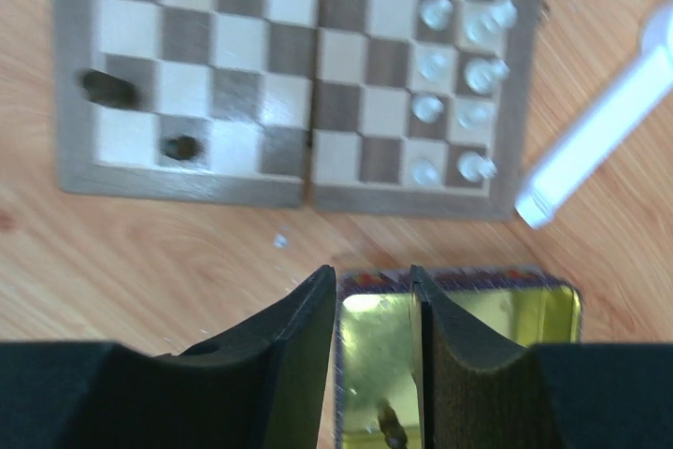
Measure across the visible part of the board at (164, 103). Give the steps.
Actual span ≈ 14.3 cm
Endpoints: (57, 103), (309, 103)
Apparent span = 309 - 57 = 252 px
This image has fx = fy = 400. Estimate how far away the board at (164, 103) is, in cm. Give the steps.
Depth = focal length · actual span / apparent span = 400 · 14.3 / 252 = 22.7 cm
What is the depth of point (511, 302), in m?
0.325
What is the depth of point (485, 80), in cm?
25.4
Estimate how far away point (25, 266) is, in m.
0.262
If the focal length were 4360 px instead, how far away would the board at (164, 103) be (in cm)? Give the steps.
Depth = focal length · actual span / apparent span = 4360 · 14.3 / 252 = 247.4 cm
